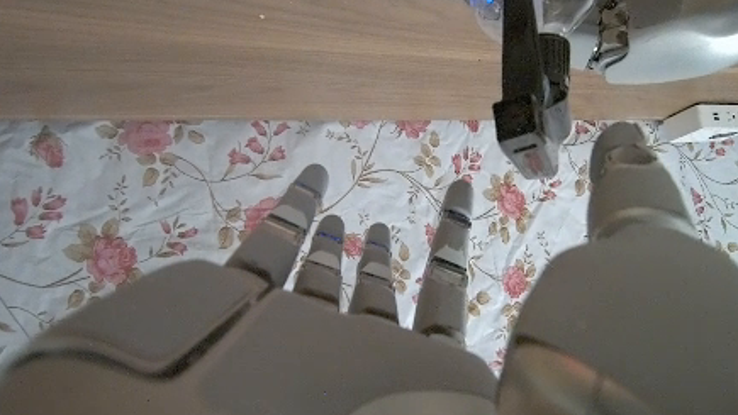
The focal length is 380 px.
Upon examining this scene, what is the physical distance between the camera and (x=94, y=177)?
0.55 m

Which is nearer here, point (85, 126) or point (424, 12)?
point (424, 12)

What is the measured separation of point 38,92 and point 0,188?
6.99 inches

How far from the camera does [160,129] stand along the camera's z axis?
560 millimetres

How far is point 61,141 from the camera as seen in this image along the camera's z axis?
0.55 metres

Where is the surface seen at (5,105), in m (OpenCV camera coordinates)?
(-0.380, -0.098, 0.459)

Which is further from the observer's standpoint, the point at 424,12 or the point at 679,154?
the point at 679,154

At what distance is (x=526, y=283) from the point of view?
0.58 meters

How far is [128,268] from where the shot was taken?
21.18 inches

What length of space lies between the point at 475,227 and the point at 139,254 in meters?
0.48

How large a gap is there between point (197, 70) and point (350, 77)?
0.16 meters

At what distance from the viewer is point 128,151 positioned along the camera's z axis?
1.838 ft

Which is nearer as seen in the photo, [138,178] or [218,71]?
[218,71]

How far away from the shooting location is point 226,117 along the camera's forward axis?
20.85 inches

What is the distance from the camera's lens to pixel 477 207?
0.60 m

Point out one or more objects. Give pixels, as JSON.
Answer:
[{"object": "pump", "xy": [528, 82]}]

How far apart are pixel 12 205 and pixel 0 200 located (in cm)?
1.4

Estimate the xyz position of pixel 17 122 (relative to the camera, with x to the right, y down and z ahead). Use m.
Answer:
(-0.399, -0.088, 0.496)
